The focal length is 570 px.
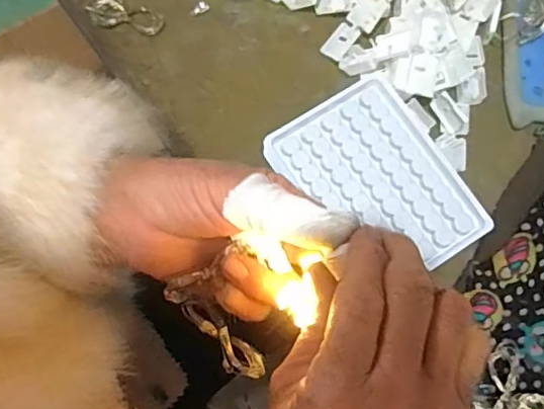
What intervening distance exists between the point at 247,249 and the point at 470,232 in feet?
0.53

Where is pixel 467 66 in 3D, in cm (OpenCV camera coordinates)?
(14.0, -9.8, 41.7)

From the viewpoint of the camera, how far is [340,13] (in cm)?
43.0

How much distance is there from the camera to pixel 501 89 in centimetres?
42.6

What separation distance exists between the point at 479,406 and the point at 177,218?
0.728 ft

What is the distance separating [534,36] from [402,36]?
0.10 meters

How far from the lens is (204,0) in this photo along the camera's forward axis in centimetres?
43.6

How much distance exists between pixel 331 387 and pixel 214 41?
292 mm

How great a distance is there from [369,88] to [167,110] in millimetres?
144

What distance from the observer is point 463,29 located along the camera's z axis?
43.5 centimetres

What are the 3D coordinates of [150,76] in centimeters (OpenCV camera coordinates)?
(-8.8, -9.2, 41.9)

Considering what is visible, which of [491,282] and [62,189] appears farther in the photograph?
[491,282]

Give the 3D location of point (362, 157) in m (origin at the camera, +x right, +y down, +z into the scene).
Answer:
(0.060, -0.031, 0.381)

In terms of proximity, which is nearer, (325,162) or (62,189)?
(62,189)

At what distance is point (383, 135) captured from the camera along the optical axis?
0.39m

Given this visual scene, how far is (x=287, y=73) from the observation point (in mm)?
422

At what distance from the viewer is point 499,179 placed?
407mm

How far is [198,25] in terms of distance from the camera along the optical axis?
16.95 inches

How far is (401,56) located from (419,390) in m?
0.25

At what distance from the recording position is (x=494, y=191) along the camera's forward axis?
40.4 centimetres
